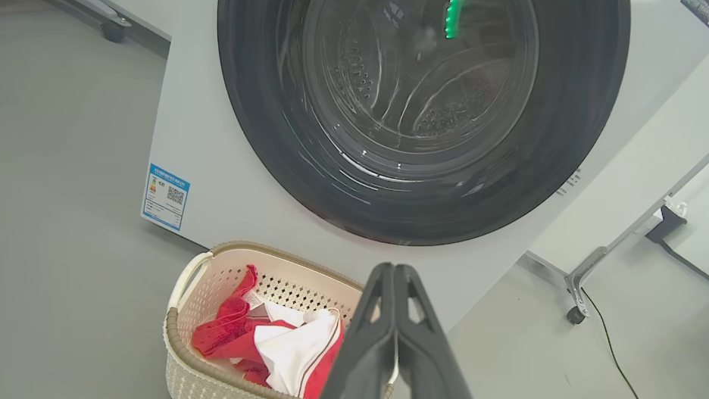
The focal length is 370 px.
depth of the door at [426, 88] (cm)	43.9
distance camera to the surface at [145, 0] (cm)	96.7
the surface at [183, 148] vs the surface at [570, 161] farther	surface at [183, 148]
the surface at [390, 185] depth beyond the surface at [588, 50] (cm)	13.5
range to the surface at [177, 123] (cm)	49.7
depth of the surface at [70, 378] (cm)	42.4
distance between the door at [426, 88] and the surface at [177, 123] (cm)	31.9
